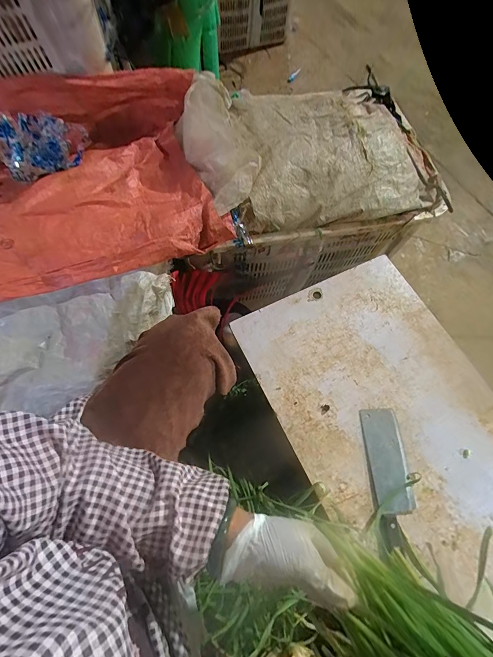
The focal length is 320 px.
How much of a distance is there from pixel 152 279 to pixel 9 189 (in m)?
0.306

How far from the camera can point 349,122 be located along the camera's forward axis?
74.0cm

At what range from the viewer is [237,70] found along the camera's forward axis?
1.735 m

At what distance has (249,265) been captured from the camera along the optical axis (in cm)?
82.1

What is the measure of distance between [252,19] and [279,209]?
5.701ft

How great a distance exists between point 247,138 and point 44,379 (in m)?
0.668

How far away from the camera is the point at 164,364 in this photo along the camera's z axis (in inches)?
17.29

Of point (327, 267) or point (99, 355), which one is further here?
point (327, 267)

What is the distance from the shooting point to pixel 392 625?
0.274 meters

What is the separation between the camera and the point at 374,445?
59.4cm

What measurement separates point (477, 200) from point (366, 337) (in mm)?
1050

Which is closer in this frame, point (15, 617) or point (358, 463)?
point (15, 617)

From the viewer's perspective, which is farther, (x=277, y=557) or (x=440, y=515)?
(x=440, y=515)

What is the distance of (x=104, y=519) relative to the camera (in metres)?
0.313

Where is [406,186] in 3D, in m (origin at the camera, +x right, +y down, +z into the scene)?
(0.367, -0.327, 0.739)

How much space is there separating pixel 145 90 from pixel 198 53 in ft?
1.500

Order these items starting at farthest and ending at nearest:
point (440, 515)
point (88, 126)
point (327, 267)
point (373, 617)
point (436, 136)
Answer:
point (436, 136) → point (327, 267) → point (88, 126) → point (440, 515) → point (373, 617)

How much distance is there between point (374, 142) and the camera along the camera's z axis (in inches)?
29.01

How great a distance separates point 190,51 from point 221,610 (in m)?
1.418

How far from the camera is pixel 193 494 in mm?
342

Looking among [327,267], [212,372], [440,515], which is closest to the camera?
[212,372]

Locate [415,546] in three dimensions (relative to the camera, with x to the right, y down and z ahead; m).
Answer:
(0.283, 0.364, 0.538)

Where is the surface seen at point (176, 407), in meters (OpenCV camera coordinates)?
(-0.100, 0.112, 0.458)
